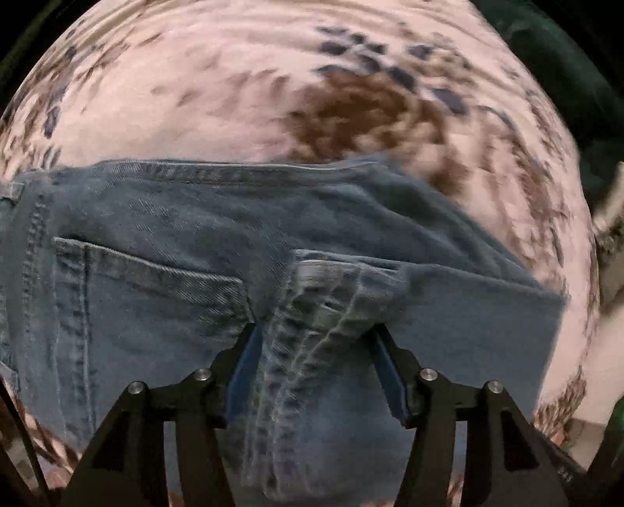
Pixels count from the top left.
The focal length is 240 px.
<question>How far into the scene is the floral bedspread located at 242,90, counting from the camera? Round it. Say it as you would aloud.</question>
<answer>Eleven centimetres</answer>
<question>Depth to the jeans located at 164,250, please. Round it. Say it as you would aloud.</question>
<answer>Ten centimetres</answer>
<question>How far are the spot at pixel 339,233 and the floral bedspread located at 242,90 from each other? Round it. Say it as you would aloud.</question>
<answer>Eleven centimetres</answer>
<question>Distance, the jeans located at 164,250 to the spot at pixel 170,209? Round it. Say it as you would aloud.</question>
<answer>Two centimetres</answer>
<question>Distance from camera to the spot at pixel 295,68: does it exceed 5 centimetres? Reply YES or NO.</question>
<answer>YES</answer>
